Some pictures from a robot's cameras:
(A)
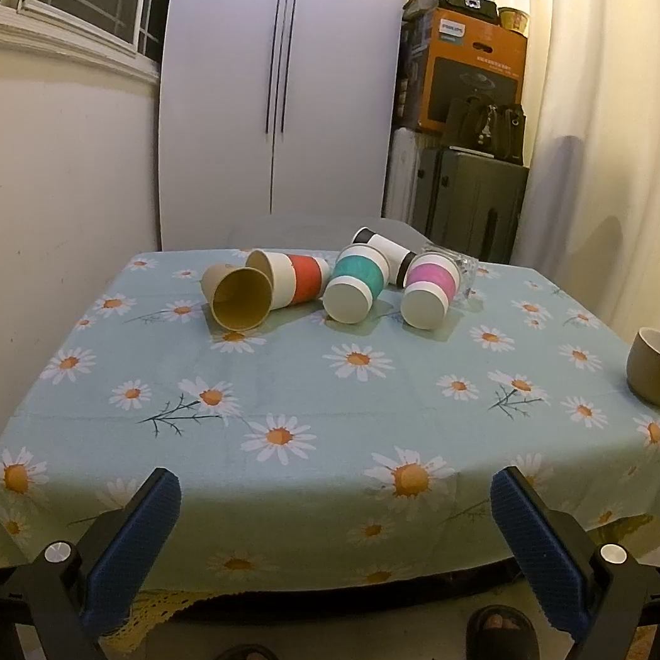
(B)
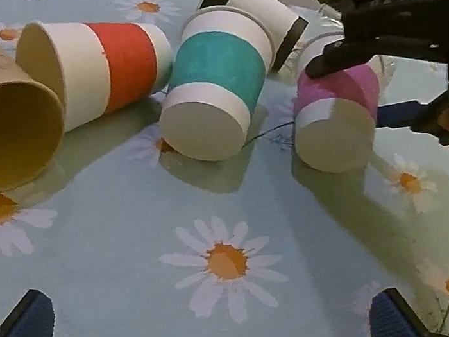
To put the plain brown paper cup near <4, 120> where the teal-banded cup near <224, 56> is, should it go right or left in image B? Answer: Right.
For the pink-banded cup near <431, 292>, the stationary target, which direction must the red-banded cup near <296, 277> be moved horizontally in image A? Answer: Right.
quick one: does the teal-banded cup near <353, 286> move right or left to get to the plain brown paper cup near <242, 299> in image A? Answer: Left.
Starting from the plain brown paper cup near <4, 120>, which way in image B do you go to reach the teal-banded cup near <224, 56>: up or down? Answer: Up.
